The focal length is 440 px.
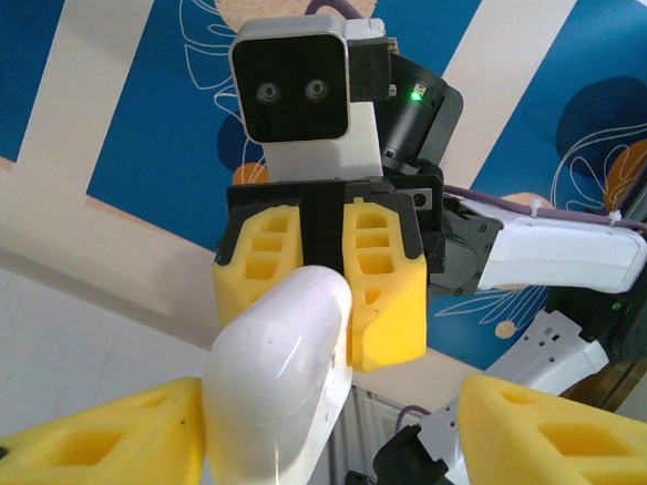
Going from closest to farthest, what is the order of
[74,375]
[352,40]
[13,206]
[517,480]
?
[517,480], [352,40], [74,375], [13,206]

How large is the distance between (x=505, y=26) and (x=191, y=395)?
704 mm

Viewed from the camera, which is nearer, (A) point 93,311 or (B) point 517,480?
(B) point 517,480

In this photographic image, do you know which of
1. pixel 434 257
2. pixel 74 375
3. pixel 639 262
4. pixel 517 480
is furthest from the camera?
pixel 74 375

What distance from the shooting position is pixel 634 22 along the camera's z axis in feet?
2.05

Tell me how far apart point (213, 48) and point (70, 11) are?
20.4cm

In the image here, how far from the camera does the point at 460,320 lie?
757 mm

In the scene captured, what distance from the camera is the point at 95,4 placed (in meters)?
0.60

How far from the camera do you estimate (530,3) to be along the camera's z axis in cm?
61.5

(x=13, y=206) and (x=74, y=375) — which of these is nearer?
(x=74, y=375)

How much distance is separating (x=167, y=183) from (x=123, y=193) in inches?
2.87

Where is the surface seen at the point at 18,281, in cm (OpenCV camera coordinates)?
(-43.7, 5.6, 62.2)

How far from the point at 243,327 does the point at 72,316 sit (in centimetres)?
62.7

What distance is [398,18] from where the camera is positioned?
61.9cm

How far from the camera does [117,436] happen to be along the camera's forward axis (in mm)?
70

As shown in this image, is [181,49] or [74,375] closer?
[74,375]

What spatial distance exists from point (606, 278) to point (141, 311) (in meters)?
0.66

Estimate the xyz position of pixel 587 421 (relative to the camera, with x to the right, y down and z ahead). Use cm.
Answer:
(4.2, 2.9, 6.9)

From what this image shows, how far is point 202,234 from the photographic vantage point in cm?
70.3

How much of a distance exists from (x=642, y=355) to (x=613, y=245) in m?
0.13

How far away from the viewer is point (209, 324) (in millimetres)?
749

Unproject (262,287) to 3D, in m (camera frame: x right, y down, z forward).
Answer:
(-0.018, 0.013, 0.129)

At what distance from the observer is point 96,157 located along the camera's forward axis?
26.23 inches
